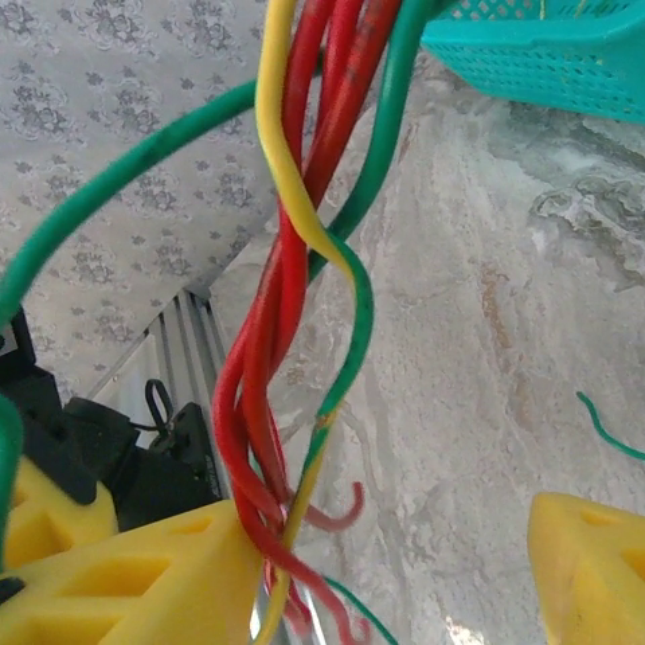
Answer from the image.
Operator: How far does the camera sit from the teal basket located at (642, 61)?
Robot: Around 251 millimetres.
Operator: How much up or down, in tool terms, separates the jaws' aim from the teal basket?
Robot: 79 millimetres up.
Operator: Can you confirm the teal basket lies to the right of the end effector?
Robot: Yes.
